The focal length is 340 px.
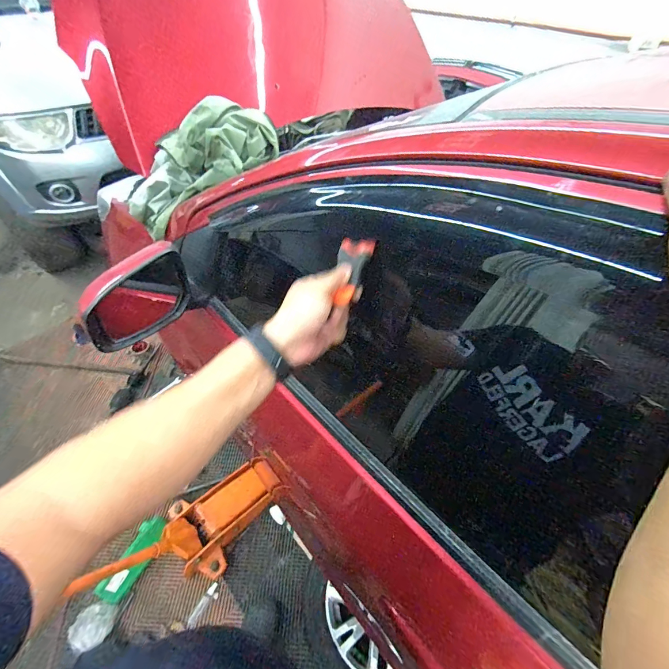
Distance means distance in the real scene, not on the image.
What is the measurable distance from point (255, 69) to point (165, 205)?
188.2 centimetres

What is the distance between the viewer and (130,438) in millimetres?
307

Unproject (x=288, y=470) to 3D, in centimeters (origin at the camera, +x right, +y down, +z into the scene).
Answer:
(-20.0, 58.7, 148.3)

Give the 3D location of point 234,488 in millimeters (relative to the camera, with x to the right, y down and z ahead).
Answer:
(-416, 638, 1426)

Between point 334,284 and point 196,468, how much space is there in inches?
9.72

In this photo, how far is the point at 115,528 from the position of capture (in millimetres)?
296

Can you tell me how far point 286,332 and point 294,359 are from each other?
0.03 metres

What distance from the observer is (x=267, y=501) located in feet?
4.68

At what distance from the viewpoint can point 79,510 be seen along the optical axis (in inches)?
10.63

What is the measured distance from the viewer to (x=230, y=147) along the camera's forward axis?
2.675ft

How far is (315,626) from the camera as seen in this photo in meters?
1.13

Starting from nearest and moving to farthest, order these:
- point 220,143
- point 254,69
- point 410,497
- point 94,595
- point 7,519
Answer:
point 7,519
point 410,497
point 220,143
point 94,595
point 254,69

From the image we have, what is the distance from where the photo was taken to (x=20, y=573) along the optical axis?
234mm

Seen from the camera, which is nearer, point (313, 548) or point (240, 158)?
point (240, 158)

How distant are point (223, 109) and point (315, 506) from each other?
1389 millimetres

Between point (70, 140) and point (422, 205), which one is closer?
point (422, 205)

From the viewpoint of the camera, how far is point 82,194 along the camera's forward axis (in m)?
2.04

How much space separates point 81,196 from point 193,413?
2361 mm

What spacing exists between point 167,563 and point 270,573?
0.41 metres

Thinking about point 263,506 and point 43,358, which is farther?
point 43,358

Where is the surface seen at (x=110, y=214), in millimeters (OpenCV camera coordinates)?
(-840, -449, 1289)

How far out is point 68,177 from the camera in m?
1.95

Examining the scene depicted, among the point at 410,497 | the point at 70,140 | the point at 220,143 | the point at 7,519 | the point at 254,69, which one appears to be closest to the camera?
the point at 7,519
